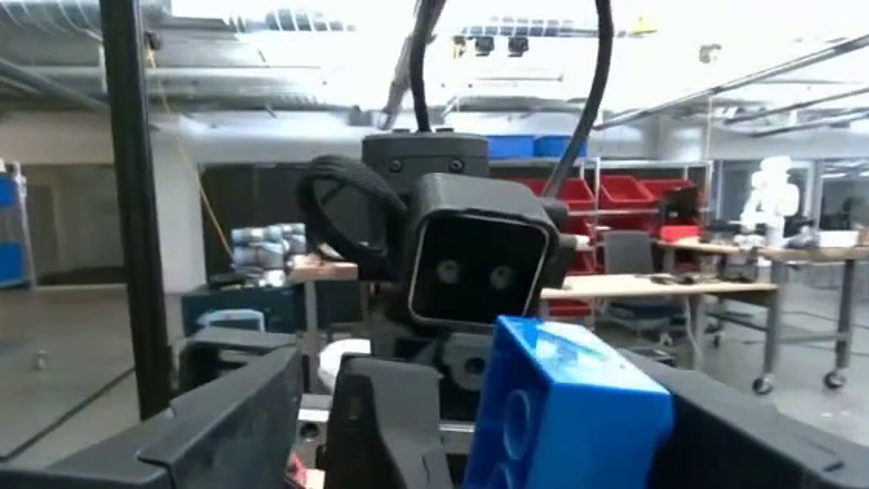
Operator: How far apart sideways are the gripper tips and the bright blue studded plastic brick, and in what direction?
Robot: right by 0.015 m
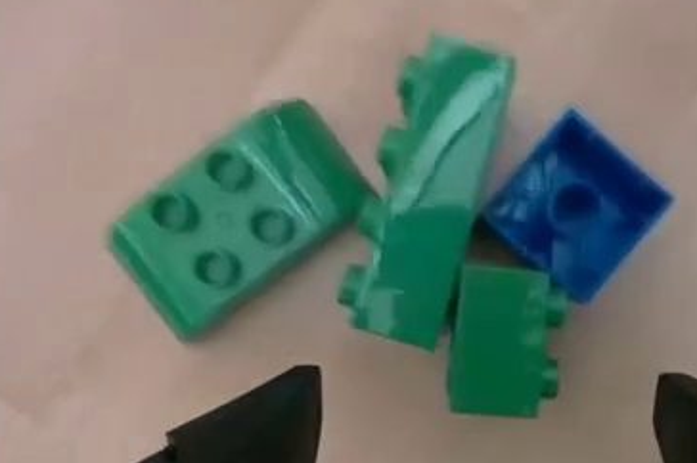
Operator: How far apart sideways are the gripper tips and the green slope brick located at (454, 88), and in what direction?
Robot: left by 0.007 m
